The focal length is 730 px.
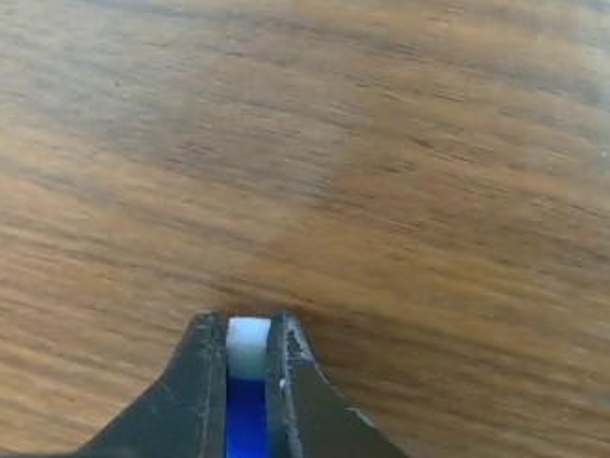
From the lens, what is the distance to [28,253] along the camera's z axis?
6.29 inches

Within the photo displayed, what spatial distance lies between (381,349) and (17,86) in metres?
0.091

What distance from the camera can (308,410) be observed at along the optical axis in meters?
0.094

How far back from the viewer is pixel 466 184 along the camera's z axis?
13.1cm

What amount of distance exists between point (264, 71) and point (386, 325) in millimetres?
55

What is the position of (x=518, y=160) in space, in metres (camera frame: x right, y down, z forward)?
(0.036, -0.012, 0.127)

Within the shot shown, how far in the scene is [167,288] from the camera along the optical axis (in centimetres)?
15.5

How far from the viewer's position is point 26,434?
18.4 centimetres

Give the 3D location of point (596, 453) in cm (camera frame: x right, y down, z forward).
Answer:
(5.8, 4.5, 14.7)

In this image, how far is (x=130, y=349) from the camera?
16.4 cm

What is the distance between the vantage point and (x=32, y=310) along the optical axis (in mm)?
166

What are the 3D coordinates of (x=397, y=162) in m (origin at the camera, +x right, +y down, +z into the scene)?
(0.016, -0.012, 0.132)

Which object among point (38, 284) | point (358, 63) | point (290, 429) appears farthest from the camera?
point (38, 284)

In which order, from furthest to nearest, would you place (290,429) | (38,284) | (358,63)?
1. (38,284)
2. (358,63)
3. (290,429)

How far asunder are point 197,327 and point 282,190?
0.030 m

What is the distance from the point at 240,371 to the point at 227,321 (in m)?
0.029

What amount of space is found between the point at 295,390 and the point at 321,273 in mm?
46

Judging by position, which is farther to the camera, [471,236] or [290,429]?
[471,236]

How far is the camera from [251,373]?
127 millimetres

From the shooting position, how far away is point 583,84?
0.395ft

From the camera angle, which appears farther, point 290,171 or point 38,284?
point 38,284

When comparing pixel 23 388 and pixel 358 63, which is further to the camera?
pixel 23 388
